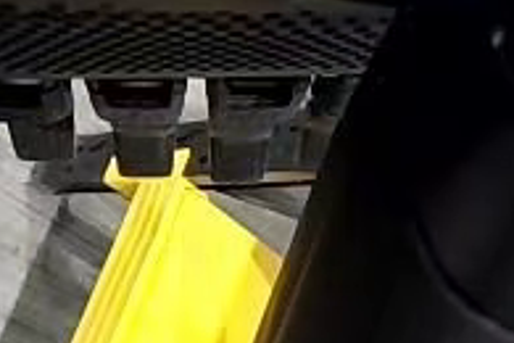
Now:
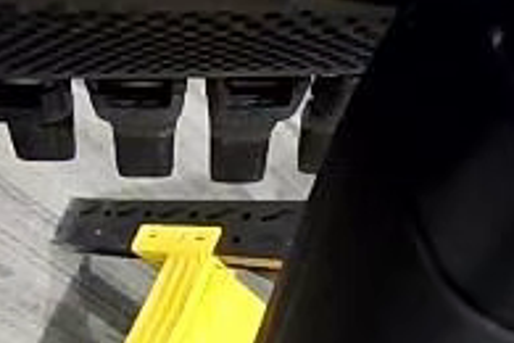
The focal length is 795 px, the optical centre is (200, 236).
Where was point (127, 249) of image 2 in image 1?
[101, 182]
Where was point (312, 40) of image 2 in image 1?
on the gripper
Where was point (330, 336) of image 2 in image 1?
on the gripper
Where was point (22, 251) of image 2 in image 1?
out of view
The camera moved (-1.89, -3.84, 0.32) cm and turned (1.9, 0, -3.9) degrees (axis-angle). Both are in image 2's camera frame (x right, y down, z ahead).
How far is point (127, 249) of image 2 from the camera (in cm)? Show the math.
Match in image 1: (101, 182)
Lens distortion: small
Without the rotation = (101, 182) rotated by (-1.9, 0, 3.9) degrees = (104, 202)
Parallax in y = 202 - 249 = -47 px
Pixels from centre = 202 - 236 = -34 px
Depth = (focal length · move down - pixels from centre · move ahead) / parallax = (795 · (-3.84) - (-34) · 0.32) / (-47) = (-3052.8 - (-10.88)) / (-47) = -3041.92 / (-47) = 64.7 cm
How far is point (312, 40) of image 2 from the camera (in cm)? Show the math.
Match in image 1: it moves with the camera, so can't triangulate
Depth by eye ≈ 8.5 cm
